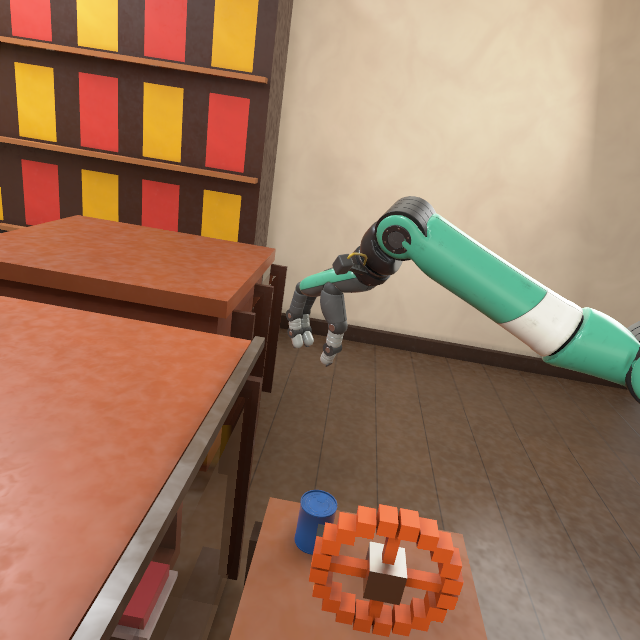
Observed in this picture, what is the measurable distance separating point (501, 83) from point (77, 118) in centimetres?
288.7

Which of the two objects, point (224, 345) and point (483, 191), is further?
point (483, 191)

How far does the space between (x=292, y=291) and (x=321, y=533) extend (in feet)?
10.98

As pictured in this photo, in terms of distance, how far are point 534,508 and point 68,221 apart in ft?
9.33

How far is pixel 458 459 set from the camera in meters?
2.65

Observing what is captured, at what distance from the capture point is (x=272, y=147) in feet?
11.02

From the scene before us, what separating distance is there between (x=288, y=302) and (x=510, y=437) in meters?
2.00

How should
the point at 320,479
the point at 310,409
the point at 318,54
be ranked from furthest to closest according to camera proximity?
the point at 318,54
the point at 310,409
the point at 320,479

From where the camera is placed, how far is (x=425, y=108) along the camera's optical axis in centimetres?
341.3

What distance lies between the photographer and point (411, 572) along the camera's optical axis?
25.81 inches

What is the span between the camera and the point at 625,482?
268.2 centimetres

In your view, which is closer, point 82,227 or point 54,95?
point 82,227

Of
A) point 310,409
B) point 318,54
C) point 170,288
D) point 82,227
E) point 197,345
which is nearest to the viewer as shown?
point 197,345

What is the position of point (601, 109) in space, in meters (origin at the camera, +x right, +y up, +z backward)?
(1.955, 1.462, -3.306)

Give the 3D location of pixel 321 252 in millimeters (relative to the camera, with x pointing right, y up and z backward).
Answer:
(12, 546, -3849)

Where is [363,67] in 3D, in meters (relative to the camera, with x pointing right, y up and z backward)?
(0.307, 1.784, -3.363)

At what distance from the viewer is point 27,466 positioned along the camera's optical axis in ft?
2.76

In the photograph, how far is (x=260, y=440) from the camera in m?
2.54

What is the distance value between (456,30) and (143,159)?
2290 mm

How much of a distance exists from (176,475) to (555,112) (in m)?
3.60

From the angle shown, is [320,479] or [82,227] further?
[82,227]

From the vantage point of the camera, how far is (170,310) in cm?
190.6

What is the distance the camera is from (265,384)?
9.518 feet
